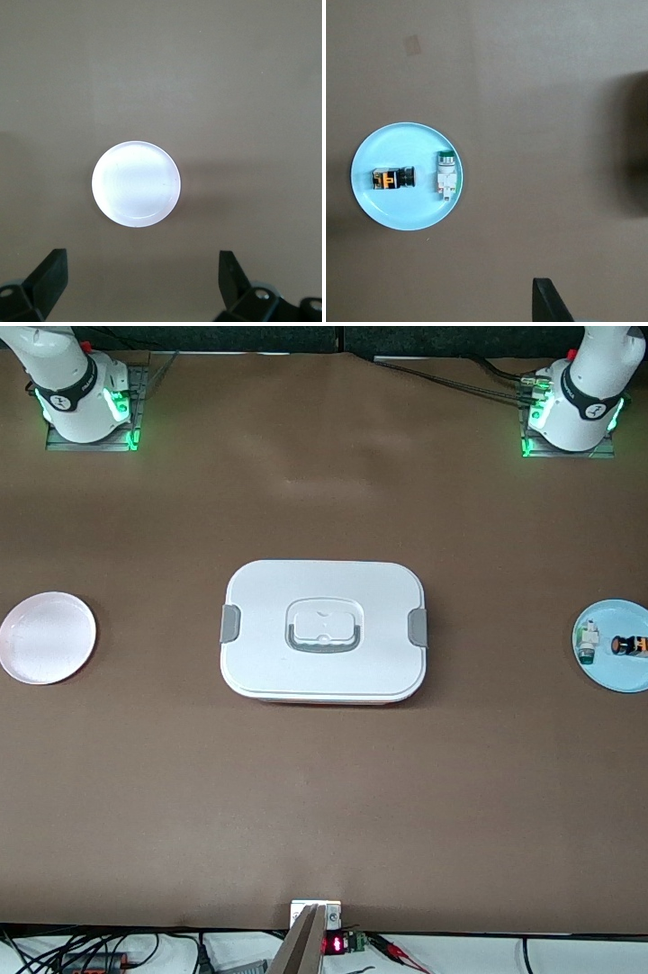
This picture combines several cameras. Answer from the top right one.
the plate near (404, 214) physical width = 18.8 cm
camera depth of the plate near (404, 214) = 61.0 cm
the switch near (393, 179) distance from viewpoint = 56.5 cm
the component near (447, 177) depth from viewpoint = 56.9 cm
